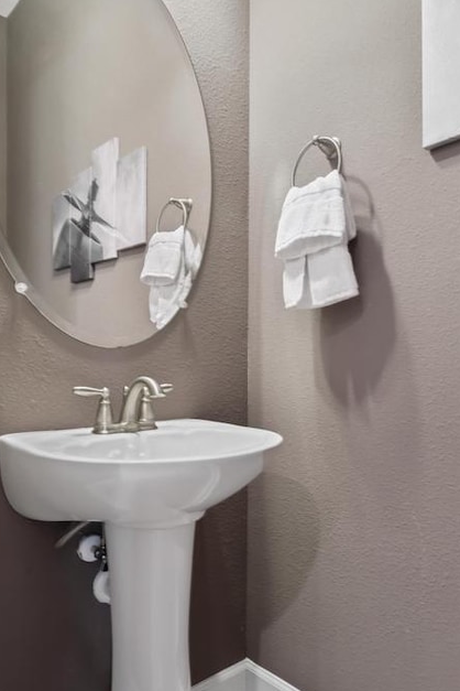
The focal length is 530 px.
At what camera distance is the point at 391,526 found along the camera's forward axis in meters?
1.19

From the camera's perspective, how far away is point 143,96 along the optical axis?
1.39 metres

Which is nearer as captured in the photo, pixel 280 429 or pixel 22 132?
pixel 22 132

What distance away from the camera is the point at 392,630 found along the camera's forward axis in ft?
3.85

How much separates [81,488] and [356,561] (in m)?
0.71

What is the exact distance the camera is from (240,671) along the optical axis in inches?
59.5

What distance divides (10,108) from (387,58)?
84 cm

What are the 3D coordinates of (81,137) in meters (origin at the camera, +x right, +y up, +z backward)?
(-0.34, 0.48, -1.28)

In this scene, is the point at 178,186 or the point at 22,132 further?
the point at 178,186

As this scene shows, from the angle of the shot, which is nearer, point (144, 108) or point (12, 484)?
point (12, 484)

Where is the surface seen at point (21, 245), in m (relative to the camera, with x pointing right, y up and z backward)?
(-0.45, 0.21, -1.18)

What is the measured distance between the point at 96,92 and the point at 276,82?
1.70 feet

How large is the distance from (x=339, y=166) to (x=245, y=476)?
768mm

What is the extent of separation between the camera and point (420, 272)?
3.78 feet

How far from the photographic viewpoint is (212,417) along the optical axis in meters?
1.49

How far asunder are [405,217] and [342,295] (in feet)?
0.72

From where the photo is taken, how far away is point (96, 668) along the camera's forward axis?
4.08 feet

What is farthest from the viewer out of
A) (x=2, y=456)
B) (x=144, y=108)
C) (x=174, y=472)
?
(x=144, y=108)

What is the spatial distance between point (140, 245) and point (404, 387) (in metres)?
0.73

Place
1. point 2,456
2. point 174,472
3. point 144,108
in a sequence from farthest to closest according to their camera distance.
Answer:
1. point 144,108
2. point 2,456
3. point 174,472

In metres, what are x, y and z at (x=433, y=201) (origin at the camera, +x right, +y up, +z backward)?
(0.44, 0.31, -1.14)

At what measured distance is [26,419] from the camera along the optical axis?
117 centimetres

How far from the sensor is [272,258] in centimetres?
152
